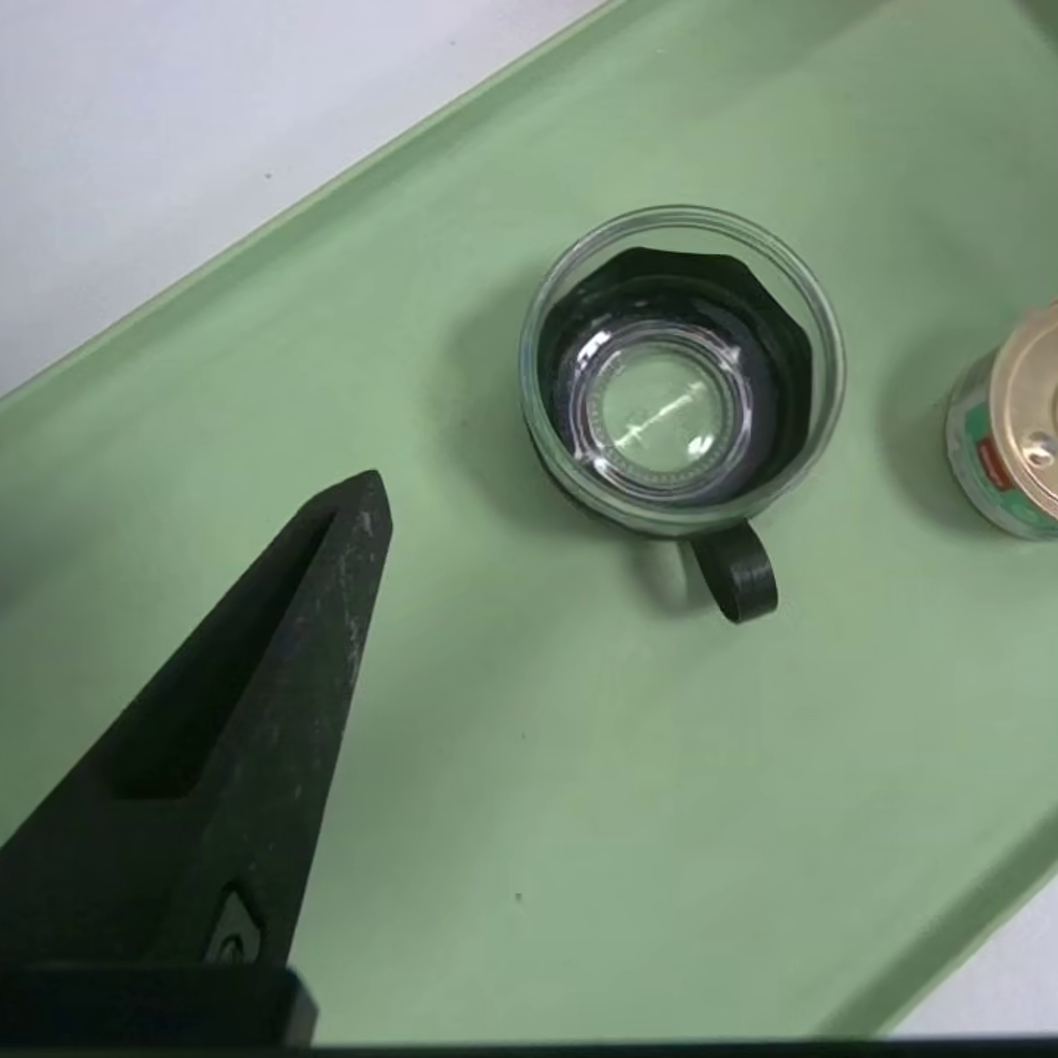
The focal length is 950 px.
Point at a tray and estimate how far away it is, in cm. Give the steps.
Location: (689, 820)
Opposite edges: (343, 177), (946, 966)
Span in the image = sqrt((946 - 343)^2 + (966 - 177)^2) = 993 px
Actual span ≈ 27.3 cm
Distance = focal length * actual span / span in the image = 950 * 27.3 / 993 = 26.1 cm
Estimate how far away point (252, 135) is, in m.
0.269
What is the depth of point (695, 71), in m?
0.285
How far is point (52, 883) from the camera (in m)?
0.065
